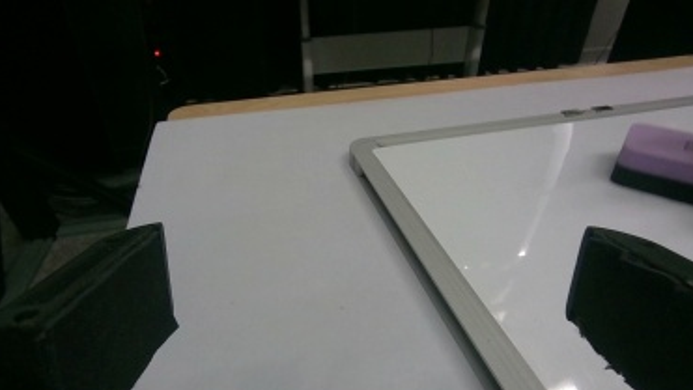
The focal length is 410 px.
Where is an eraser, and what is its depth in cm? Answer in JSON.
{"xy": [673, 163], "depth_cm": 25.4}
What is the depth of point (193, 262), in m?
0.242
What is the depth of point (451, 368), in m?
0.179
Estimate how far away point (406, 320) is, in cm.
20.2
